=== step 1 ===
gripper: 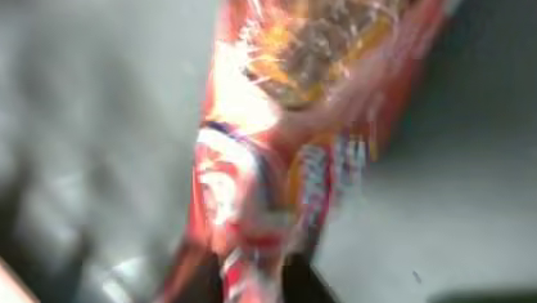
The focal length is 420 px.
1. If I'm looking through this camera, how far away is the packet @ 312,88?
Depth: 8.9 centimetres.
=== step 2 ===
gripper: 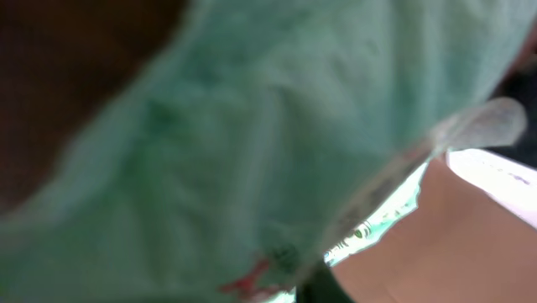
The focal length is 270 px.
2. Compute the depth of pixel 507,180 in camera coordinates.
It's about 15.8 centimetres away.
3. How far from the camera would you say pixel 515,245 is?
73.0 centimetres or so.
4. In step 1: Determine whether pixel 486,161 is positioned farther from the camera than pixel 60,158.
no
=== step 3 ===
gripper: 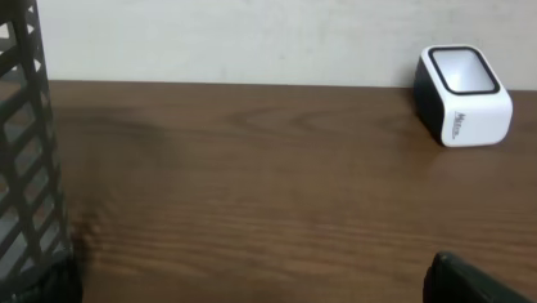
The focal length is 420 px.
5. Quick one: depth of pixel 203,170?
It's about 48.5 centimetres away.
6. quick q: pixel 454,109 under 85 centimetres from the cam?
yes
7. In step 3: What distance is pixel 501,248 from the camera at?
It's 41.1 centimetres away.
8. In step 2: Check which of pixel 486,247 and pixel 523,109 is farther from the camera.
Looks like pixel 486,247.
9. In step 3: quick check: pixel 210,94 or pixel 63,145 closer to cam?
Pretty sure it's pixel 63,145.
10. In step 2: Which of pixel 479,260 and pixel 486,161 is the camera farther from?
Pixel 479,260.
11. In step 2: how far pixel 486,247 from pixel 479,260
approx 4.4 centimetres
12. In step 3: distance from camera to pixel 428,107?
I'd say 55.8 centimetres.
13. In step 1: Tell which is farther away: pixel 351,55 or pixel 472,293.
pixel 472,293
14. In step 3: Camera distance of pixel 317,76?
65.3 centimetres from the camera.
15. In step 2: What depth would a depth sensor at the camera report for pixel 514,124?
Roughly 14.2 centimetres.
